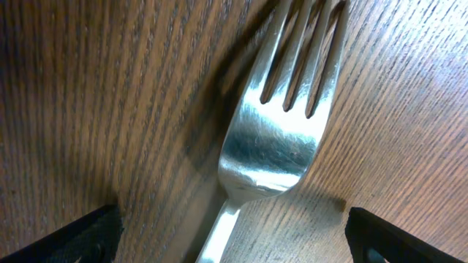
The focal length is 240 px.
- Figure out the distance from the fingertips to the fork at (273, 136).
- 4.2 cm
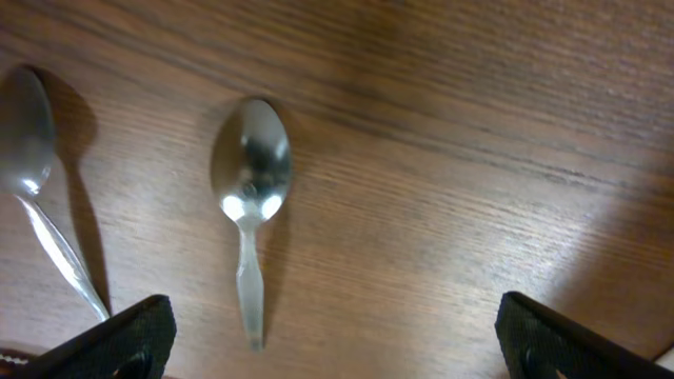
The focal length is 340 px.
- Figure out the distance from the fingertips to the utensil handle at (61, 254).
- 12.7 cm
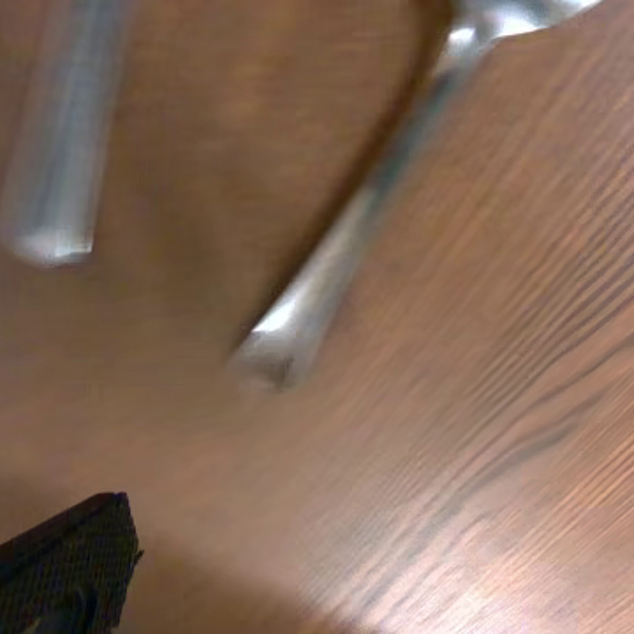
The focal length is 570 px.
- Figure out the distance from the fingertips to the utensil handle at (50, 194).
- 14.8 cm
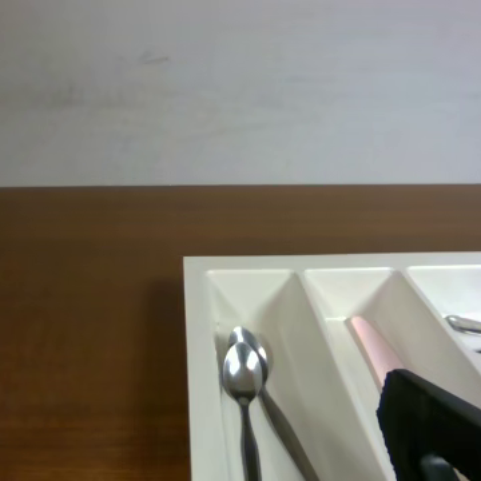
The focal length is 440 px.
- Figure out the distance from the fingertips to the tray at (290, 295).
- 26.3 cm
